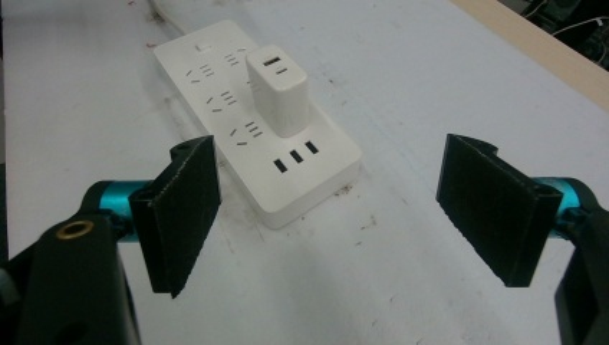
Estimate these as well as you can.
Measured from the camera, point <358, 62> is 32.8 centimetres away.
Point <437, 74> lies at a distance from point <160, 53> of about 27.3 centimetres.
The direct distance between point <217, 224> and point <523, 154> works out to 25.8 centimetres.
Point <160, 53> sits deeper in the scene than point <217, 224>, by 6.1 centimetres.
The estimated depth of point <48, 206> from the camera is 24.2 centimetres.
